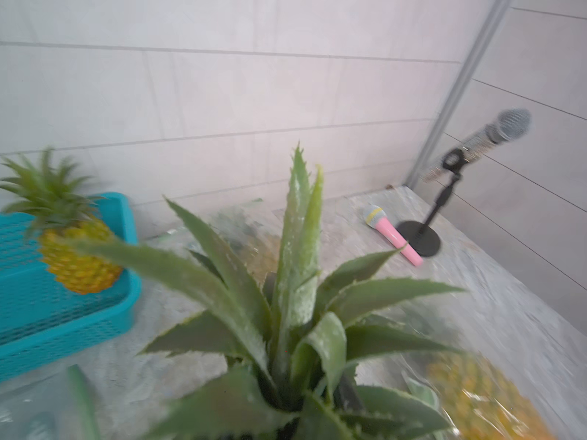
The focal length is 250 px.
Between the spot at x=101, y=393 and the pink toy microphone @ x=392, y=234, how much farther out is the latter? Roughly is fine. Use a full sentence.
Along the optical axis, the pink toy microphone @ x=392, y=234 is offset behind the spot at x=101, y=393 by 278 mm.
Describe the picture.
A spiky green plant stands in front on a grey surface, with a pineapple in a teal basket on the left, a pink toy microphone and a silver microphone on a black stand on the right, and something yellow in clear plastic at the lower right.
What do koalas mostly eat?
Eucalyptus leaves
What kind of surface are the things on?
They are on a grey, streaky surface that looks like marble or stone.
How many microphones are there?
There are two microphones.
